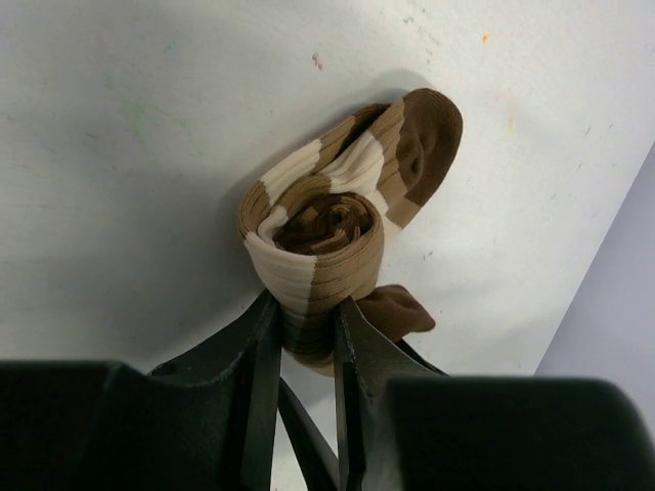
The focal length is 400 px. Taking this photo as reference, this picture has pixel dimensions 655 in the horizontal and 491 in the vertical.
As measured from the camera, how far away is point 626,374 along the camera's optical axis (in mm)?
588

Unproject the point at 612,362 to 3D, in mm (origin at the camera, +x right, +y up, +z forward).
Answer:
(434, -173, 600)

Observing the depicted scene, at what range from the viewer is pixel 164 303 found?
5.48 inches

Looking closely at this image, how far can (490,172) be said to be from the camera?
260mm

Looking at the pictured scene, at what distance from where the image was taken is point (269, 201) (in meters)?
0.135

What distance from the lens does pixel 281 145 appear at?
144 mm

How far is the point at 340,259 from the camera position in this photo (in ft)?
0.396

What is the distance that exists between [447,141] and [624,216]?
571 millimetres

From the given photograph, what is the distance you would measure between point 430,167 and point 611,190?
0.456 metres

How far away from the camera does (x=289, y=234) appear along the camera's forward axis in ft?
0.449

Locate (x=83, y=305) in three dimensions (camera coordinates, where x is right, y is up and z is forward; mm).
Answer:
(-74, -17, 120)

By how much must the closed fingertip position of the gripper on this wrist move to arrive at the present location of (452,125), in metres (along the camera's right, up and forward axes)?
(0.059, 0.069, 0.017)

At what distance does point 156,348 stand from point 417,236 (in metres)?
0.150

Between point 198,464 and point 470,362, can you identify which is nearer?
point 198,464

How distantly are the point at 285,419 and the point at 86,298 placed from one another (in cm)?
8.5

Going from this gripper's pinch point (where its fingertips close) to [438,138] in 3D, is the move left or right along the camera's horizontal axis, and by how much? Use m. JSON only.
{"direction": "right", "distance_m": 0.053}

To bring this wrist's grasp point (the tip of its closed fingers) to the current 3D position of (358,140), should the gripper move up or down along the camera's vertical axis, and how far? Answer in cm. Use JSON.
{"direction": "up", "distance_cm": 5.6}

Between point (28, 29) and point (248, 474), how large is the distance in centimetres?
10.9

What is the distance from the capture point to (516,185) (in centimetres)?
29.7

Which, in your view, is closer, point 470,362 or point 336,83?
point 336,83

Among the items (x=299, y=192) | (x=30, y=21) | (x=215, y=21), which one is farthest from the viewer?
(x=299, y=192)

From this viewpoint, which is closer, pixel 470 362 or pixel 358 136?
pixel 358 136

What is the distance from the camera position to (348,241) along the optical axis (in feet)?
0.435

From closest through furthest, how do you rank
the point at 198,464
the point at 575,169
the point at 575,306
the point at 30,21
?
the point at 198,464 → the point at 30,21 → the point at 575,169 → the point at 575,306

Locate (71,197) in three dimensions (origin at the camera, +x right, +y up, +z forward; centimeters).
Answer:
(-6.9, 1.4, 10.7)

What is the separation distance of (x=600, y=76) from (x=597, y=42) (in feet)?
0.128

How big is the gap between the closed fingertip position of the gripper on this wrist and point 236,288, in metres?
0.031
